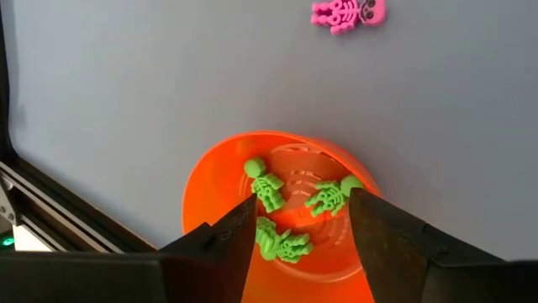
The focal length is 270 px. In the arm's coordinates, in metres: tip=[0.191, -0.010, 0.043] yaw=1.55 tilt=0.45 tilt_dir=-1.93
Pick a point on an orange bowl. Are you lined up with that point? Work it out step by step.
Orange bowl: at (305, 160)
Where the gripper would land: (327, 170)
Error right in the picture ≈ -0.013 m
Error up in the picture ≈ 0.005 m
Picture right, in the arm's axes = (cos(yaw), sin(yaw)) = (cos(1.55), sin(1.55)) = (0.021, 1.000)
Picture up, in the arm's axes = (-sin(yaw), cos(yaw)) = (-1.000, 0.021)
Move = error right × picture right + error up × picture up = -0.013 × (0.021, 1.000) + 0.005 × (-1.000, 0.021) = (-0.005, -0.013) m
Target = tip + move = (0.191, -0.010) + (-0.005, -0.013) = (0.186, -0.023) m
Distance to move = √((-0.005)² + (-0.013)²) = 0.014 m
Lined up (within 0.02 m)? 0.014 < 0.02, so yes
